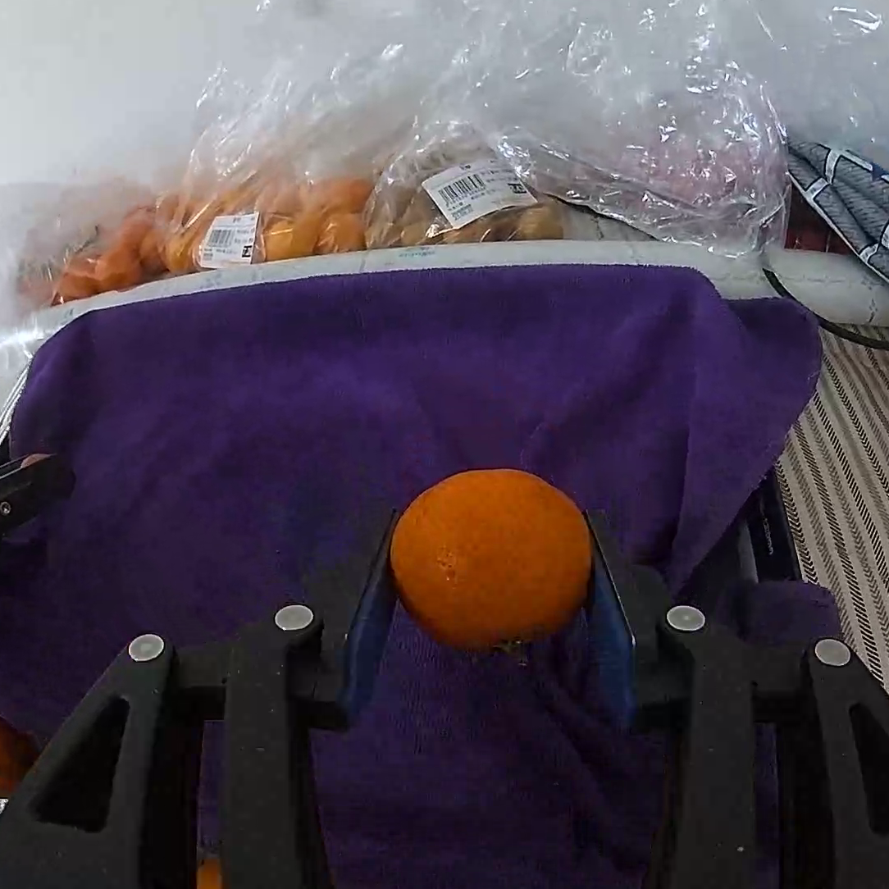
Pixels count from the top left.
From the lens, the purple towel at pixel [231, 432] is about 19.3 cm away.
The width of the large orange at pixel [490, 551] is 3.9 cm.
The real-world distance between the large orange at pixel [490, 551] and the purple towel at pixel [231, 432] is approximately 15.1 cm.
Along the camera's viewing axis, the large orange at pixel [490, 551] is 8.9 cm out.
